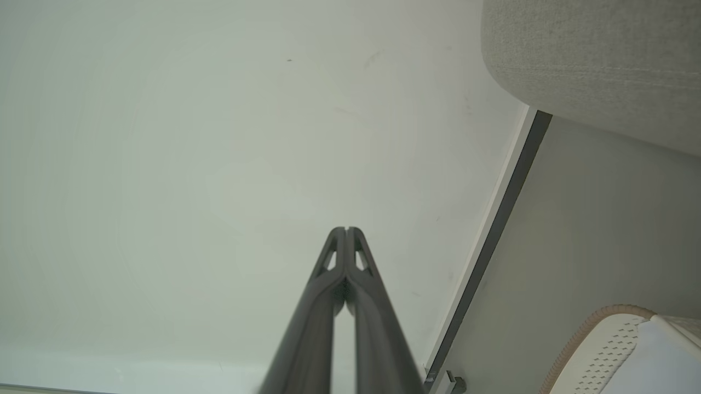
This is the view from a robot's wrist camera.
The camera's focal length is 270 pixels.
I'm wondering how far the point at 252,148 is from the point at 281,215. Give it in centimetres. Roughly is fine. 18
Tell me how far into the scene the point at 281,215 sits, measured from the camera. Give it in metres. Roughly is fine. 0.69
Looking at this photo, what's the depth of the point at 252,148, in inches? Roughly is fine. 24
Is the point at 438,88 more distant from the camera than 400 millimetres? yes
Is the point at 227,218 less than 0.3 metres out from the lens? no
